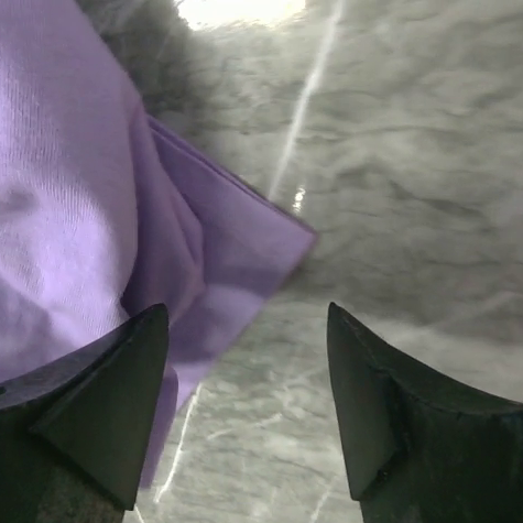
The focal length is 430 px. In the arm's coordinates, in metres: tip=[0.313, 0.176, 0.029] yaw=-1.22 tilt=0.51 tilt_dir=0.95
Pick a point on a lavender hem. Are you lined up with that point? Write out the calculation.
Lavender hem: at (220, 253)
Spot straight below the gripper: (259, 293)
Error right in the picture ≈ -0.013 m
Error up in the picture ≈ 0.016 m
Picture right, in the arm's axes = (cos(yaw), sin(yaw)) = (cos(-1.22), sin(-1.22)) = (0.344, -0.939)
Picture up, in the arm's axes = (-sin(yaw), cos(yaw)) = (0.939, 0.344)
Move = error right × picture right + error up × picture up = -0.013 × (0.344, -0.939) + 0.016 × (0.939, 0.344) = (0.011, 0.018) m
New position = tip + move = (0.313, 0.176) + (0.011, 0.018) = (0.324, 0.194) m
Distance to move = √(0.011² + 0.018²) = 0.021 m
Lined up (within 0.02 m)? 0.021 ≥ 0.02, so no
